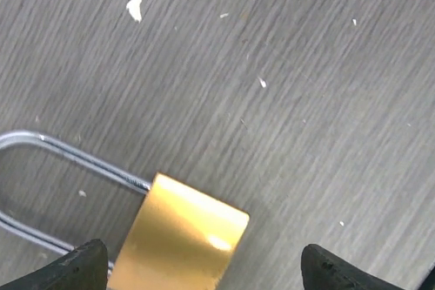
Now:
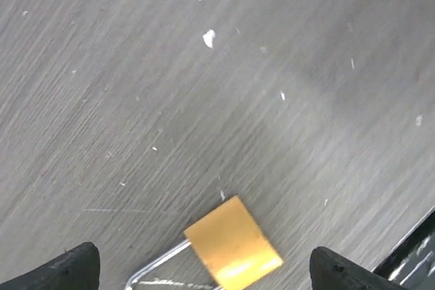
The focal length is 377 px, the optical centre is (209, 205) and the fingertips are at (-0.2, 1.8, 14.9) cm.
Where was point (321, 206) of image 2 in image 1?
[337, 230]
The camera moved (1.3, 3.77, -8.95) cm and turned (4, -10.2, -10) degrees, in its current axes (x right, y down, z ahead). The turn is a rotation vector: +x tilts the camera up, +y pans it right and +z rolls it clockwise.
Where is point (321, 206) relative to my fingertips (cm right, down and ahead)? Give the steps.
In image 1: (337, 230)
Lens distortion: small
Without the rotation = (337, 230) rotated by (-4, 10.2, 10) degrees = (409, 290)
Disparity in x = 409 − 321 = 88 px
Pixels from centre = 409 − 209 = 200 px
Depth = (focal length × move right − pixels from centre × move ahead) ÷ disparity = (377 × 1.3 − 200 × (-8.95)) ÷ 88 = (490.1 − (-1790)) ÷ 88 = 2280.1 ÷ 88 = 25.9 cm
Right of the camera = (x − centre x) × depth ÷ focal length = (321 − 209) × 25.9 ÷ 377 = 7.7 cm
Down from the camera = (y − centre y) × depth ÷ focal length = (206 − 205) × 25.9 ÷ 377 = 0.1 cm
From the fingertips = (right, down, depth) − fingertips = (7.7, 0.1, 25.9) − (-0.2, 1.8, 14.9) = (7.9, -1.7, 11.0) cm
If I closed now, would that point be between the fingertips? no
